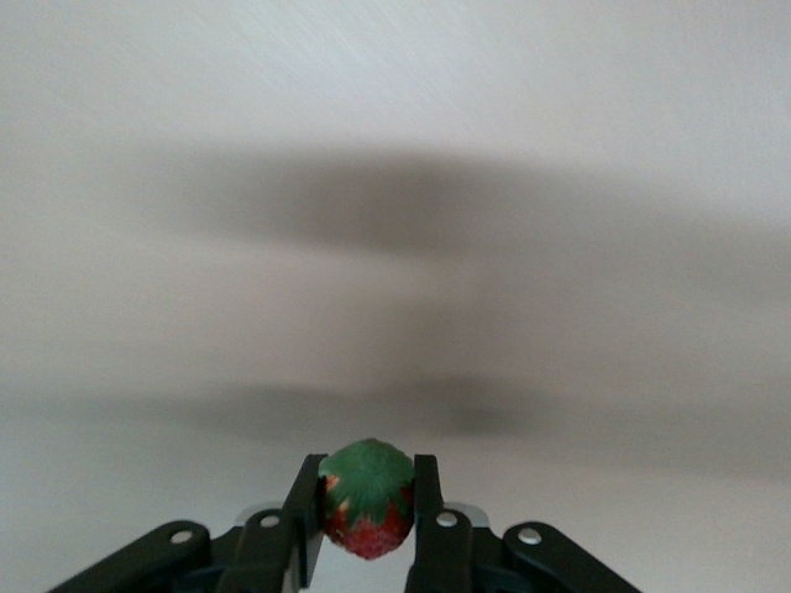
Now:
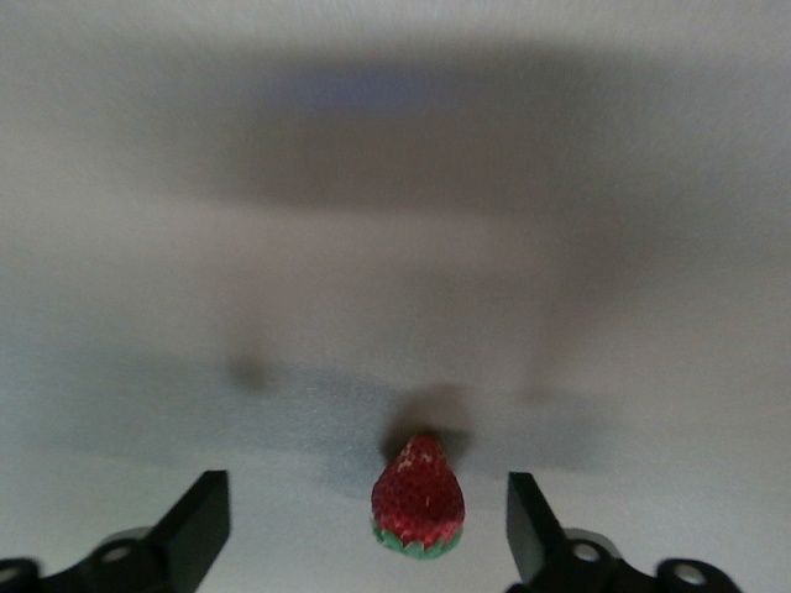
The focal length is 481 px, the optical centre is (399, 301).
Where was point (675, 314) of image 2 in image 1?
[631, 512]
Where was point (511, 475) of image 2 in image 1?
on the gripper
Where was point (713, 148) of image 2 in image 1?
[641, 440]
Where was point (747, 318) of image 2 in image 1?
[669, 513]
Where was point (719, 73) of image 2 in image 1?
[639, 412]
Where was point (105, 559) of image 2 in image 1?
on the gripper
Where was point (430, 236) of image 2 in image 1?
[501, 481]
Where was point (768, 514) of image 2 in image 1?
out of view
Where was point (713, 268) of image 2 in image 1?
[648, 490]
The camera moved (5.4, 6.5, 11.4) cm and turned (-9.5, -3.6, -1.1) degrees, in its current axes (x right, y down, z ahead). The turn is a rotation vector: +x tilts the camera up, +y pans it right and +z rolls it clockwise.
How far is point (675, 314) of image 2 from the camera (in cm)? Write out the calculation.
Match in image 1: (631, 512)
Lens distortion: small
Without the rotation = (631, 512) rotated by (9.5, 3.6, 1.1) degrees = (651, 432)
Parallax in y = 432 - 314 = 118 px
Pixels from centre = 432 - 301 = 131 px
Depth = (focal length · move down - pixels from centre · move ahead) / parallax = (481 · 6.5 - 131 · 11.4) / 118 = (3126.5 - 1493.4) / 118 = 1633.1 / 118 = 13.8 cm
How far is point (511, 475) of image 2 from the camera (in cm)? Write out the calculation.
Match in image 1: it moves with the camera, so can't triangulate
Estimated depth ≈ 14.7 cm
